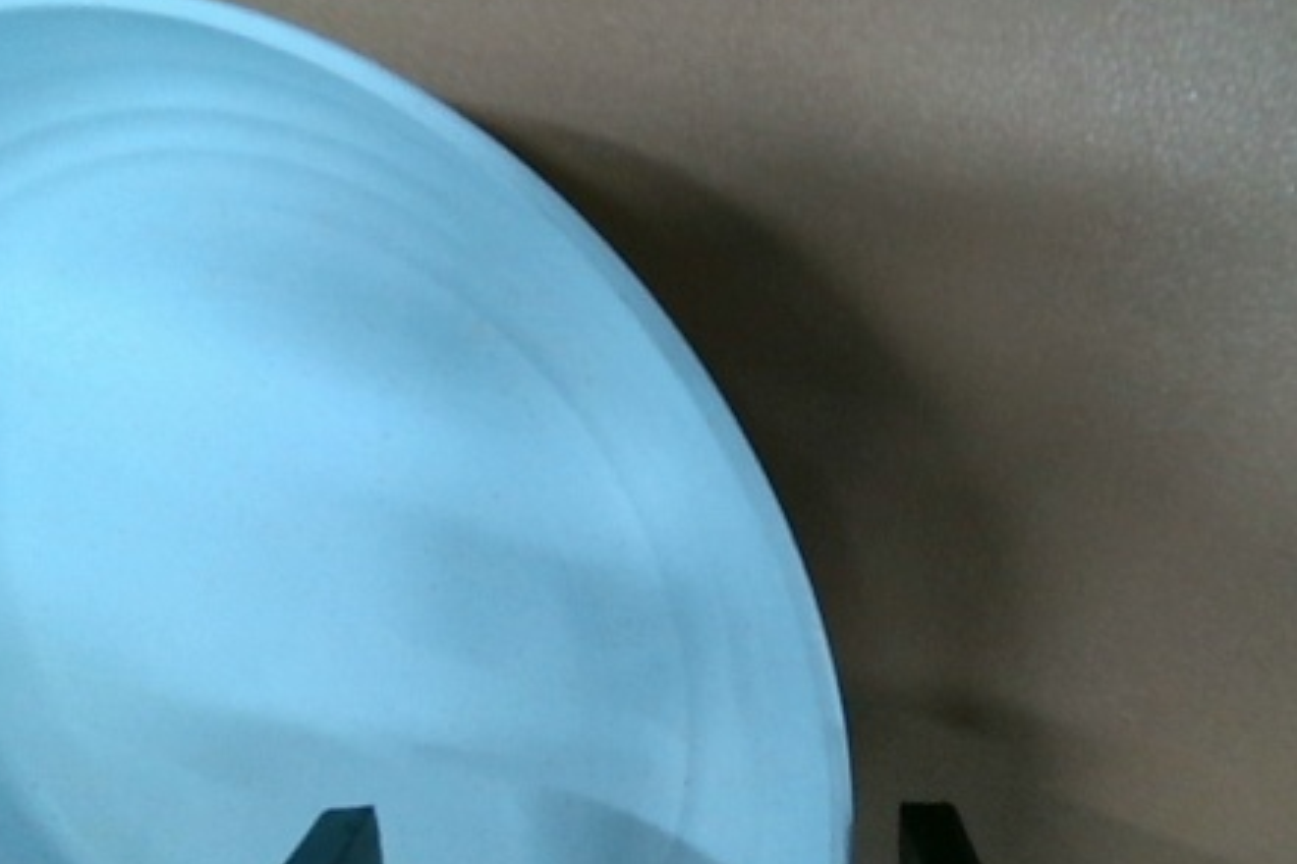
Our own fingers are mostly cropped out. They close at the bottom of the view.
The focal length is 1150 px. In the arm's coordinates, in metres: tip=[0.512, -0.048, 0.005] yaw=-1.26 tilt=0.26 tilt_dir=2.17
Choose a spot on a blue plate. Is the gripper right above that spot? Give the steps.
Blue plate: pixel (210, 549)
Spot straight below the gripper: (654, 822)
Offset right in the image ≈ -0.074 m
Offset up in the image ≈ 0.037 m
Image right, in the arm's axes = (cos(yaw), sin(yaw)) = (cos(-1.26), sin(-1.26)) = (0.306, -0.952)
Image up, in the arm's axes = (-sin(yaw), cos(yaw)) = (0.952, 0.306)
Move = offset right · image right + offset up · image up = -0.074 · (0.306, -0.952) + 0.037 · (0.952, 0.306) = (0.013, 0.082) m
New position = tip + move = (0.512, -0.048) + (0.013, 0.082) = (0.525, 0.034) m
Length of the move = √(0.013² + 0.082²) = 0.083 m
Lined up (within 0.02 m)? 0.083 ≥ 0.02, so no
